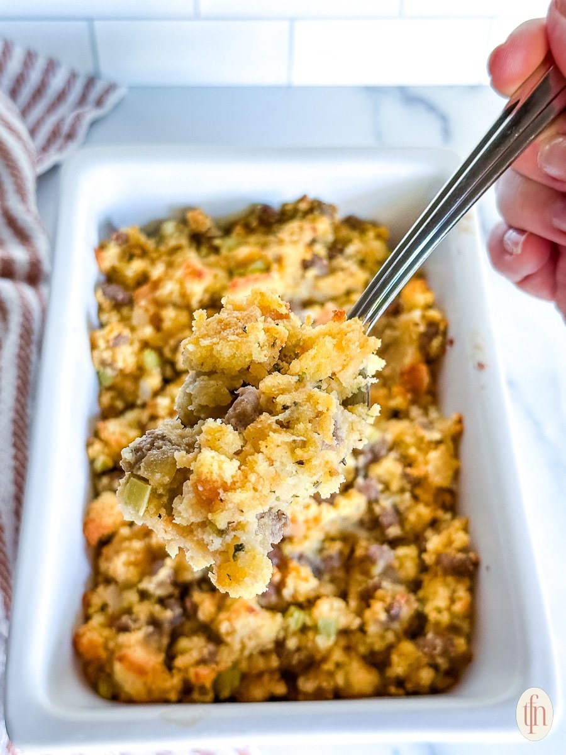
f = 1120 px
The estimated width of the white baking dish is 10 inches.
